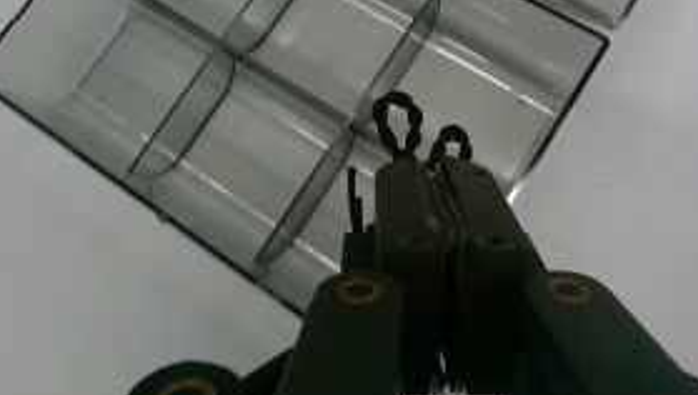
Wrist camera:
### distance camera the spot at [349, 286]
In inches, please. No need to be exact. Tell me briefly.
I'd estimate 3 in.

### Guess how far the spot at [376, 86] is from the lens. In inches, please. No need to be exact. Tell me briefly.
8 in.

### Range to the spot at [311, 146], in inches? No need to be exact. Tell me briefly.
It's about 8 in away.

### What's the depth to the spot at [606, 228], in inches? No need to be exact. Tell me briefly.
Its depth is about 8 in.

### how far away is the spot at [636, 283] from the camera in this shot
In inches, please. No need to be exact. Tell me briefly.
That's 7 in.

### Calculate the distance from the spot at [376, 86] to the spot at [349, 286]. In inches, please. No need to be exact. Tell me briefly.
It comes to 5 in.

